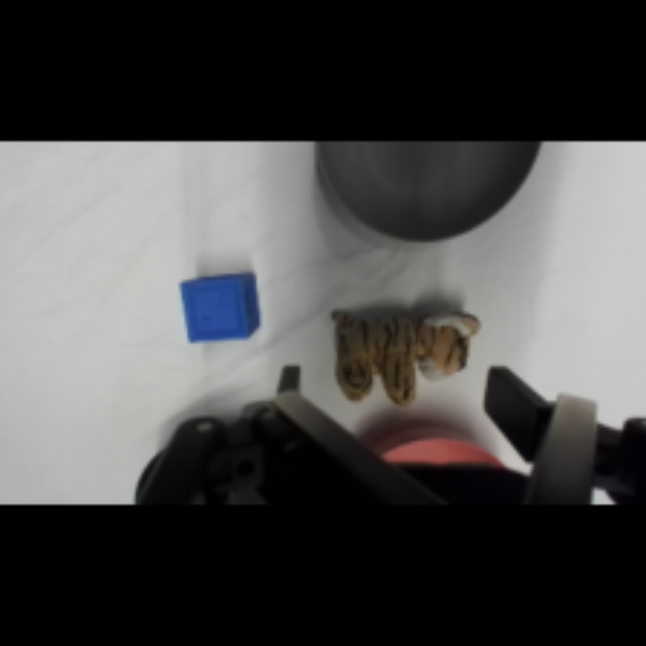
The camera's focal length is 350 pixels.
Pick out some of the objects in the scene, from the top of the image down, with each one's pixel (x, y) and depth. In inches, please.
dark gray metal bowl: [422, 191]; 12.9 in
blue cube: [217, 310]; 12.3 in
tiger plush toy: [390, 350]; 12.0 in

